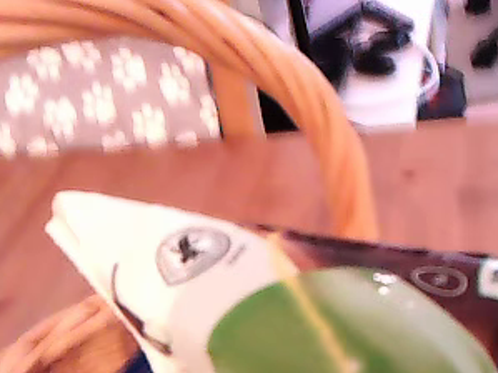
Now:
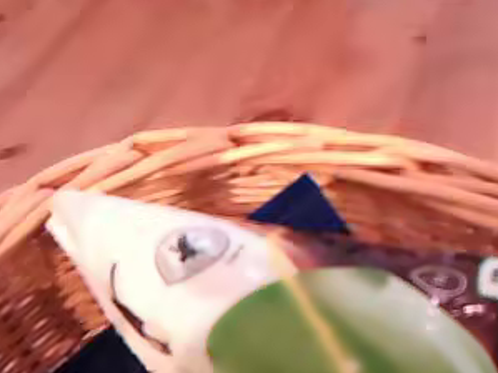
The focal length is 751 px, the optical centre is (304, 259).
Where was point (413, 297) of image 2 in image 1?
moved
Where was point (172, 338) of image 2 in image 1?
moved
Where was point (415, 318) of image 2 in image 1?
moved
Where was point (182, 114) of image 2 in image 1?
hidden
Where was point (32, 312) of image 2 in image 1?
out of view
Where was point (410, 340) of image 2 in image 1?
moved
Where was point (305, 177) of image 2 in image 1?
hidden
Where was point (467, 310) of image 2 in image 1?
moved
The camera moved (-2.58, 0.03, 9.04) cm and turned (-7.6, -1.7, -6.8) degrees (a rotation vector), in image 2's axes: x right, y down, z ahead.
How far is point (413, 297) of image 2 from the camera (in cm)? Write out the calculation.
Same point in image 1: it moved, so can't triangulate
Estimated depth: about 10.4 cm
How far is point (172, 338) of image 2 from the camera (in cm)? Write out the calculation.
Same point in image 1: it moved, so can't triangulate
Estimated depth: about 11.3 cm
